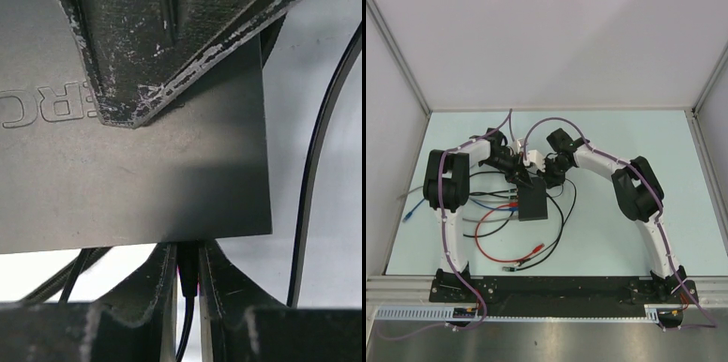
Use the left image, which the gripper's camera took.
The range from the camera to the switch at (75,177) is 12.4 centimeters.
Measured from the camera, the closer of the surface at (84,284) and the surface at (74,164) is the surface at (74,164).
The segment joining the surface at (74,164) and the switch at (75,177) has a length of 0.4 centimeters.
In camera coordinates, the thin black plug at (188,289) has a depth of 13.4 centimeters.
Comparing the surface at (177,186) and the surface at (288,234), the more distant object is the surface at (288,234).
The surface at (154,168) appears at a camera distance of 12.2 centimeters.
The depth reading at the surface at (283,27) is 13.7 centimeters.
